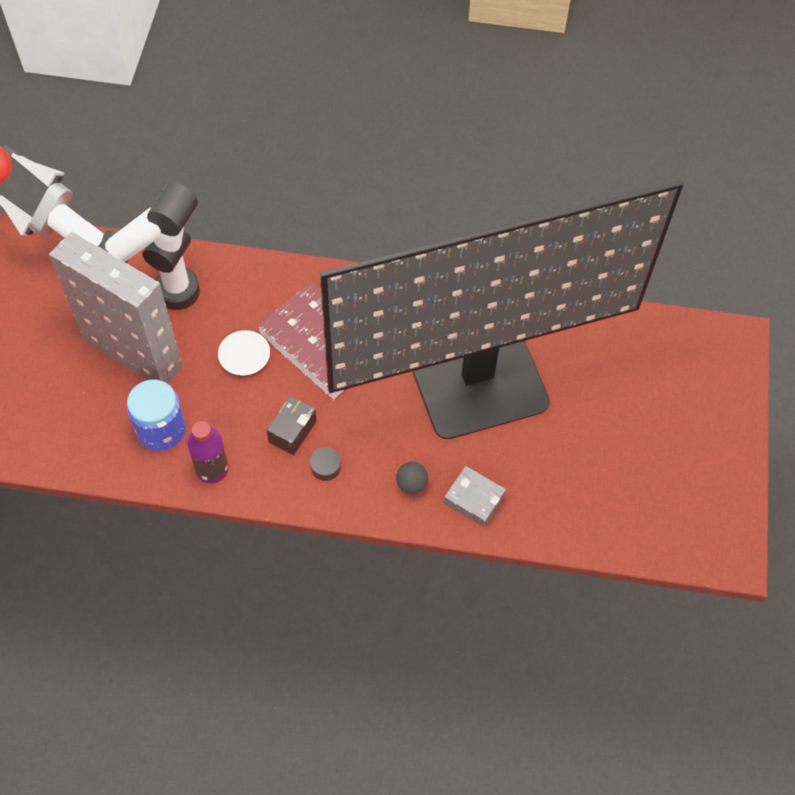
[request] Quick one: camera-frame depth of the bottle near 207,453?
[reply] 7ft.
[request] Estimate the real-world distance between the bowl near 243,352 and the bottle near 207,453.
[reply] 1ft.
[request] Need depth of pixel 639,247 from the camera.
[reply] 6ft.
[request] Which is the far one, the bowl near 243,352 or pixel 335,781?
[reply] Pixel 335,781.
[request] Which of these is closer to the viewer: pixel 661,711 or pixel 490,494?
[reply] Pixel 490,494.
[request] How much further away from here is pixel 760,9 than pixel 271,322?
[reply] 5ft.
